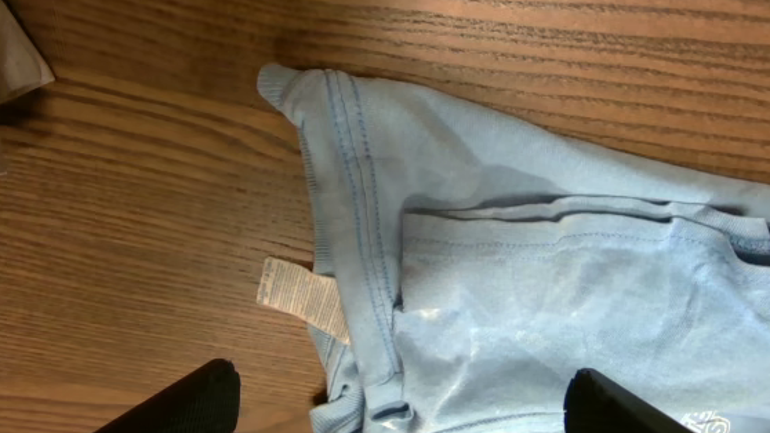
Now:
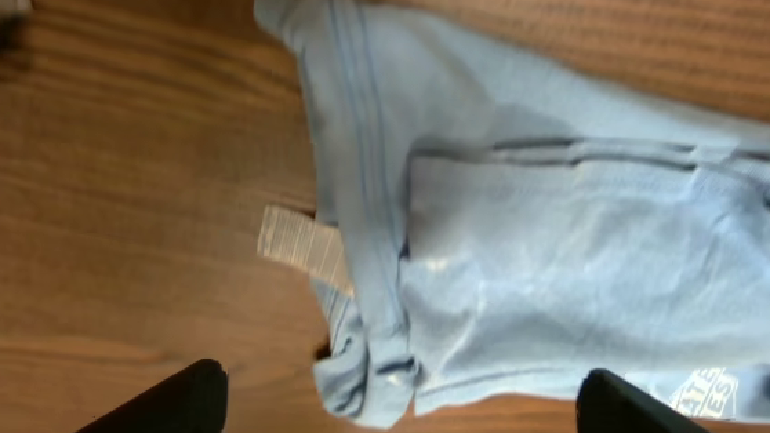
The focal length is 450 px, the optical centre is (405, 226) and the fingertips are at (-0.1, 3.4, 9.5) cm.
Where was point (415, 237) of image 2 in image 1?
[408, 287]
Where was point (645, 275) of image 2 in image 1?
[630, 321]
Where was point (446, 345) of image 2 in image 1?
[440, 391]
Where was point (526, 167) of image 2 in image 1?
[512, 222]
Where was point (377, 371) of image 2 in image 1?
[373, 416]
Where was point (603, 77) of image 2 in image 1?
[582, 139]
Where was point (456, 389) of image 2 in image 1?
out of view
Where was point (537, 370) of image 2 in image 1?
[531, 414]
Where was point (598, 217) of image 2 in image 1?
[582, 267]
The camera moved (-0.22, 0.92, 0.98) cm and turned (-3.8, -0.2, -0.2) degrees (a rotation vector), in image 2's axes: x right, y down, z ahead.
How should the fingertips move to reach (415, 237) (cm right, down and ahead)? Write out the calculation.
Same point in image 1: (408, 287)
Lens distortion: small
Corrected for the turn = (408, 287) rotated by (3.8, 0.2, 0.2) degrees = (409, 257)
Parallax in y = 257 − 237 = 20 px
Pixels from centre = 257 − 226 = 31 px
Depth = (focal length × move down − pixels from centre × move ahead) / parallax = (450 × 0.92 − 31 × 0.98) / 20 = (414 − 30.38) / 20 = 383.62 / 20 = 19.2 cm
Right of the camera = (x − centre x) × depth / focal length = (415 − 405) × 19.2 / 450 = 0.4 cm
Down from the camera = (y − centre y) × depth / focal length = (237 − 226) × 19.2 / 450 = 0.5 cm
From the fingertips = (right, down, depth) − fingertips = (0.4, 0.5, 19.2) − (-0.1, 3.4, 9.5) = (0.5, -2.9, 9.7) cm
Would closing now pinch that exact spot? no
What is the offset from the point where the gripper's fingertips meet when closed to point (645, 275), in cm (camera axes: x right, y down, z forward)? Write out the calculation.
Same point in image 1: (630, 321)
Lens distortion: small
Corrected for the turn = (630, 321) rotated by (3.8, 0.2, 0.2) degrees = (629, 291)
Parallax in x = 629 − 645 = -16 px
Pixels from centre = 629 − 405 = 224 px
Depth = (focal length × move right − pixels from centre × move ahead) / parallax = (450 × (-0.22) − 224 × 0.98) / (-16) = (-99 − 219.52) / (-16) = -318.52 / (-16) = 19.9 cm
Right of the camera = (x − centre x) × depth / focal length = (645 − 405) × 19.9 / 450 = 10.6 cm
Down from the camera = (y − centre y) × depth / focal length = (275 − 226) × 19.9 / 450 = 2.2 cm
From the fingertips = (right, down, depth) − fingertips = (10.6, 2.2, 19.9) − (-0.1, 3.4, 9.5) = (10.7, -1.2, 10.4) cm
Would closing now pinch that exact spot? no
